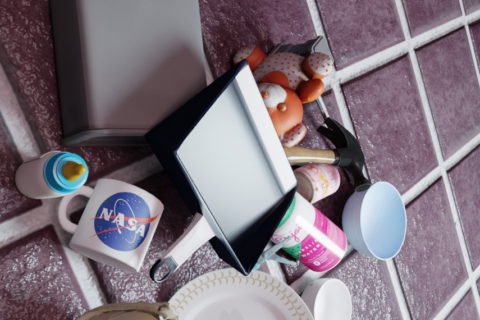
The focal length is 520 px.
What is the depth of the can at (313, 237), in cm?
86.6
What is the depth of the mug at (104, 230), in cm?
64.7
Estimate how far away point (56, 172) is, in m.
0.549
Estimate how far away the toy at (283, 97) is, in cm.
79.8
